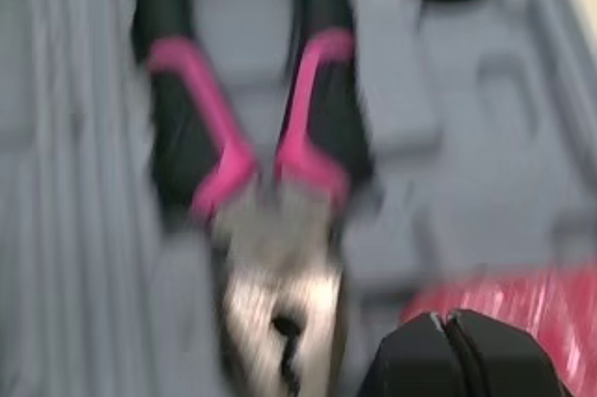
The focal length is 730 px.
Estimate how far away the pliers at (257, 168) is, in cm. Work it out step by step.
Real size ≈ 4.9 cm
Edge pixels: (154, 182), (370, 153)
Size in the image = √((370 - 154)² + (182 - 153)²) = 218 px
Distance from the camera = focal length · real size / size in the image = 730 · 4.9 / 218 = 16.4 cm
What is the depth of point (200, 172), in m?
0.160
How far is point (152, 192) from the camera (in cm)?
16.0
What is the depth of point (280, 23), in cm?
19.3
